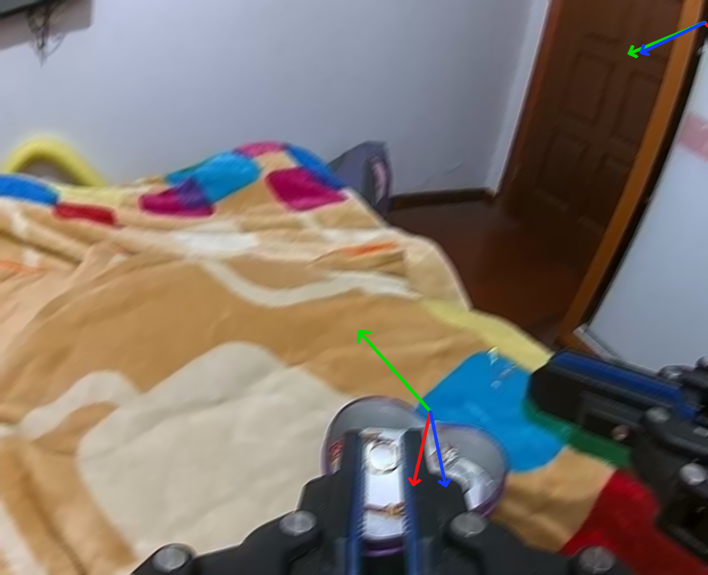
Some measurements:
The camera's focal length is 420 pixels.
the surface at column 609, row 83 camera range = 1395 mm.
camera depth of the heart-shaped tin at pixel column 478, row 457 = 207 mm.
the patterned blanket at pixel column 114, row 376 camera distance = 244 mm.
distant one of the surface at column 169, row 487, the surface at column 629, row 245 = The surface at column 629, row 245.
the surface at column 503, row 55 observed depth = 1696 mm.
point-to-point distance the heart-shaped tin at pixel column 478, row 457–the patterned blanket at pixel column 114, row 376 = 237 mm.
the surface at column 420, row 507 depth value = 79 mm.
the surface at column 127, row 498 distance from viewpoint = 185 mm.
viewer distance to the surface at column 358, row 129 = 1580 mm.
